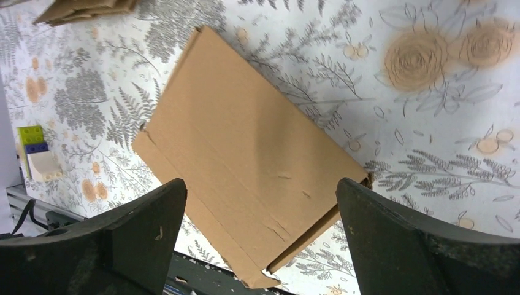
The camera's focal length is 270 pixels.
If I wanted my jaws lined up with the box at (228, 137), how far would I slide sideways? left by 3.1 centimeters
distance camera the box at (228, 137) approx. 24.3 centimeters
